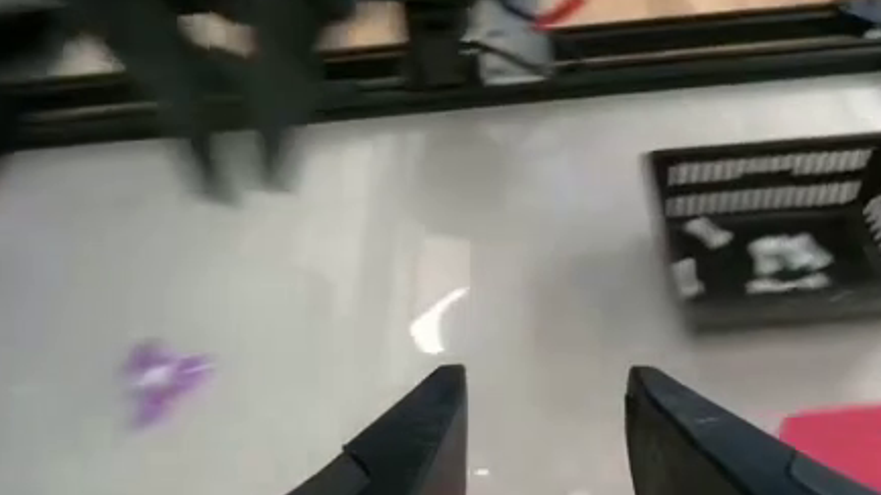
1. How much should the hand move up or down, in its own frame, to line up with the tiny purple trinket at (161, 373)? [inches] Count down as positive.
4.9
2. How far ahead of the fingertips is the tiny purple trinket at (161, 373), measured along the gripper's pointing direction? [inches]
9.7
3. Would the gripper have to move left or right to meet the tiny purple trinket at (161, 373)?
left
